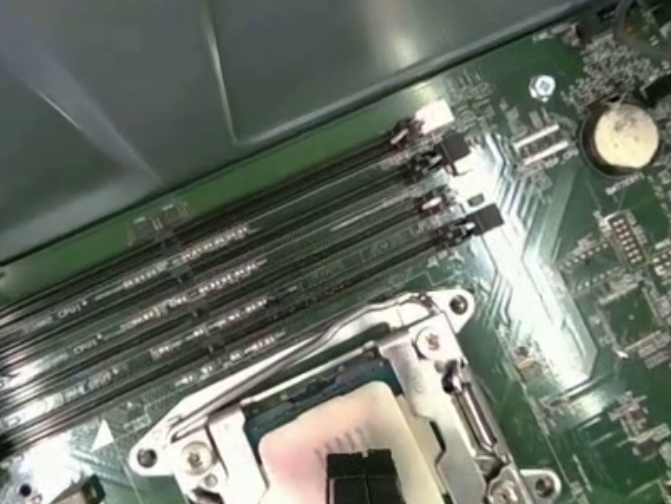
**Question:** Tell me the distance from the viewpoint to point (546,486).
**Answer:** 7.5 inches from the camera.

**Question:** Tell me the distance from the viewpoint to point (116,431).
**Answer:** 7.0 inches from the camera.

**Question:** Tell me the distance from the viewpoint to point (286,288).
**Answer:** 7.2 inches from the camera.

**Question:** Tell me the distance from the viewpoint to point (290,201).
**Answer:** 7.3 inches from the camera.

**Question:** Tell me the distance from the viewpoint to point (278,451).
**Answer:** 6.9 inches from the camera.

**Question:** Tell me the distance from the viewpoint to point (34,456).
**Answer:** 6.9 inches from the camera.

